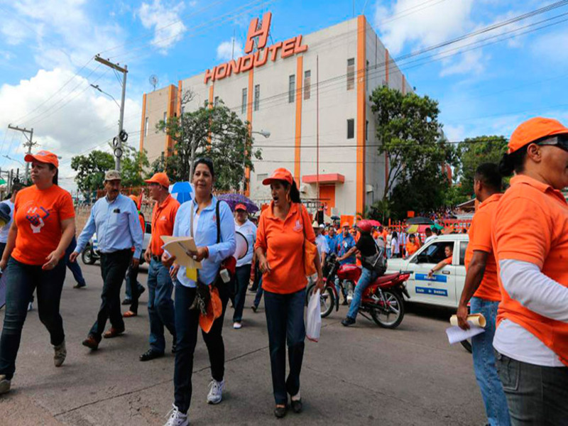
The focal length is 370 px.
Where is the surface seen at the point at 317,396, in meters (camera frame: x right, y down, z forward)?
(0.31, 1.72, 3.44)

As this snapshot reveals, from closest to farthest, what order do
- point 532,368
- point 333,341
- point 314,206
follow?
point 532,368
point 333,341
point 314,206

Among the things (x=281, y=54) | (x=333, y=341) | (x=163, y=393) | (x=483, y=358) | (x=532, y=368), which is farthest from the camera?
(x=281, y=54)

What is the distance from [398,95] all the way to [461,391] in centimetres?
2627

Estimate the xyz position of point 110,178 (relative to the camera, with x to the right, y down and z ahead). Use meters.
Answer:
(-2.25, -0.45, 4.75)

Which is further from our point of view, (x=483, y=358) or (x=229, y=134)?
(x=229, y=134)

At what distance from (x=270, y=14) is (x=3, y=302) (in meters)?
32.8

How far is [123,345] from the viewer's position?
15.3 ft

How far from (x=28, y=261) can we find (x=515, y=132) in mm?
3967

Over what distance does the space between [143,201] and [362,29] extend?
19.9 m

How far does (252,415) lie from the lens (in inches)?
118

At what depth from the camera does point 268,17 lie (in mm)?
31812

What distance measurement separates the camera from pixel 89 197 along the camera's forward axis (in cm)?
3052

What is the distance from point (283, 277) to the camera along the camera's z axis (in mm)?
3098

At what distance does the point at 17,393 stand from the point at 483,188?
441 cm

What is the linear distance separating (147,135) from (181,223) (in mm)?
42927

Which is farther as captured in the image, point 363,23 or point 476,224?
point 363,23

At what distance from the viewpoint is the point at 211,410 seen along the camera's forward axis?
3.07 meters

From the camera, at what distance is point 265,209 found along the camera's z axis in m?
3.39

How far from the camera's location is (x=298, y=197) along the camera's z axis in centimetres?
338

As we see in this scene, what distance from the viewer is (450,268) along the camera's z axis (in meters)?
6.84

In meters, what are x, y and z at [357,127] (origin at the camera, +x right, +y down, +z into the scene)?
(5.34, -6.22, 26.59)
